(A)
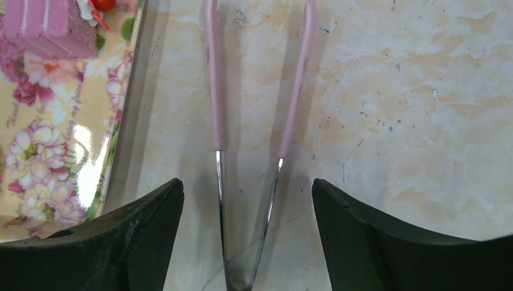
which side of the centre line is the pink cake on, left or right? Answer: left
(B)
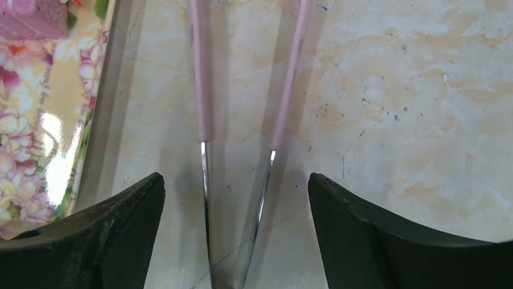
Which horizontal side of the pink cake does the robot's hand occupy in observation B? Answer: right
